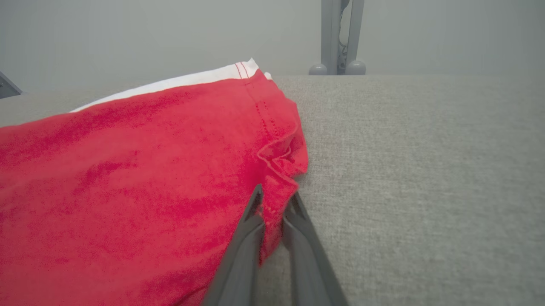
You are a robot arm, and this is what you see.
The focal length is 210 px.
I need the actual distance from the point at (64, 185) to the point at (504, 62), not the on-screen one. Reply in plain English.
The 3D distance between the point at (64, 185) and the point at (504, 62) comes to 64.0 cm.
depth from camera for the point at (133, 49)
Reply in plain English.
The range from the camera to the point at (133, 49) is 51.9 cm.
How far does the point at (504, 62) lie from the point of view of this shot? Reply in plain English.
Measured from the camera, the point at (504, 62) is 35.6 cm away.
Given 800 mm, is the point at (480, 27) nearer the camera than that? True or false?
True
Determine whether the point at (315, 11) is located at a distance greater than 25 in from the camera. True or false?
False
